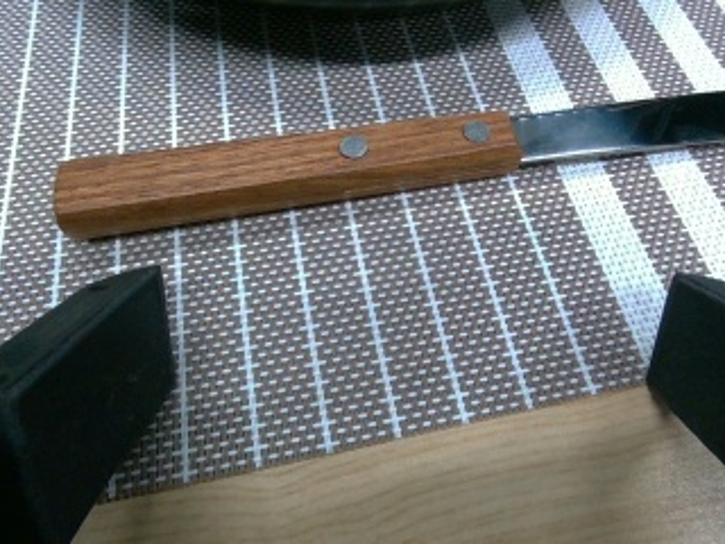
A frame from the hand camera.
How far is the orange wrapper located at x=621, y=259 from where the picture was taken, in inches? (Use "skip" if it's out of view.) skip
Depth to point x=297, y=55, please. (Unit: inches) 5.3 inches
From this vantage point, how far off is point x=488, y=309, in inches? 4.0 inches
